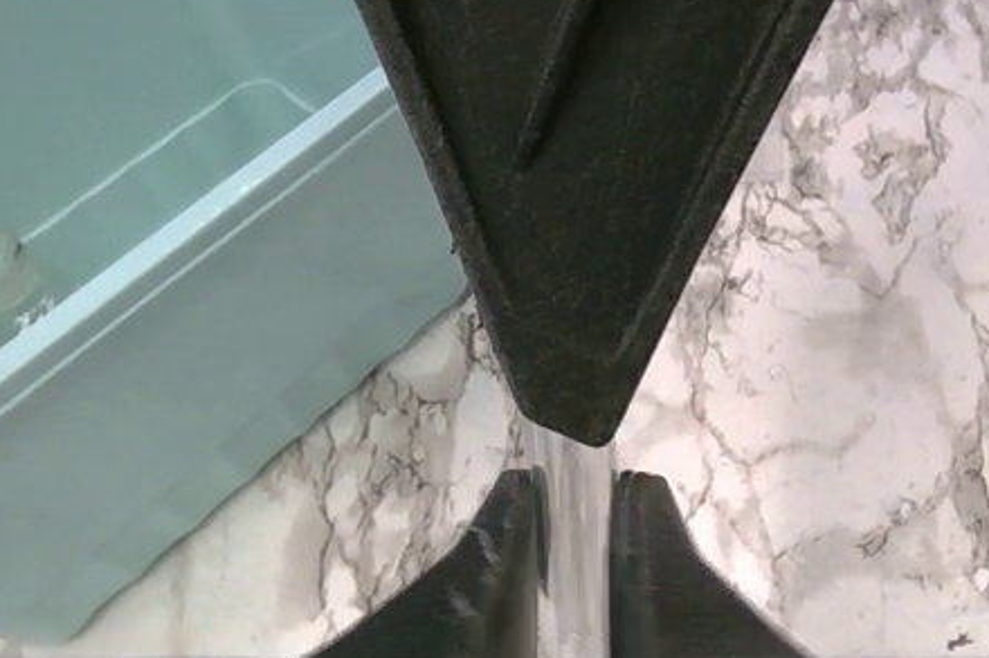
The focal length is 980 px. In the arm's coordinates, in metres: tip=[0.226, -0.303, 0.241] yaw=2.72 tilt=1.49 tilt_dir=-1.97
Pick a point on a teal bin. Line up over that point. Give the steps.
Teal bin: at (126, 104)
Spot straight below the gripper: (589, 498)
Offset right in the picture: about -0.265 m
Offset up in the picture: about 0.311 m
Picture right, in the arm's axes = (cos(yaw), sin(yaw)) = (cos(2.72), sin(2.72)) = (-0.912, 0.409)
Picture up, in the arm's axes = (-sin(yaw), cos(yaw)) = (-0.409, -0.912)
Move = offset right * picture right + offset up * picture up = -0.265 * (-0.912, 0.409) + 0.311 * (-0.409, -0.912) = (0.114, -0.392) m
New position = tip + move = (0.226, -0.303) + (0.114, -0.392) = (0.340, -0.695) m
Length of the move = sqrt(0.114^2 + (-0.392)^2) = 0.408 m
Lined up to begin with (within 0.02 m)? 0.408 >= 0.02, so no
